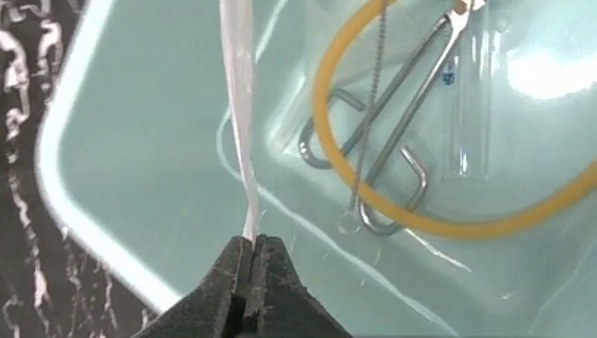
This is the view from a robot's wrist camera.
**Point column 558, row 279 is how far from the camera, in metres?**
About 0.294 m.

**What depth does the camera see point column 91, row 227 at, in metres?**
About 0.243 m.

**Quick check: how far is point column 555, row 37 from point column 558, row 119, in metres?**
About 0.038 m.

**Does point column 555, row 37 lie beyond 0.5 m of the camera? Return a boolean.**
False

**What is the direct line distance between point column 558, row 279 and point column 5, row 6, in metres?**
About 0.408 m.

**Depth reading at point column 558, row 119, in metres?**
About 0.296 m.

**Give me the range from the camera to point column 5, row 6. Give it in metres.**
About 0.458 m.

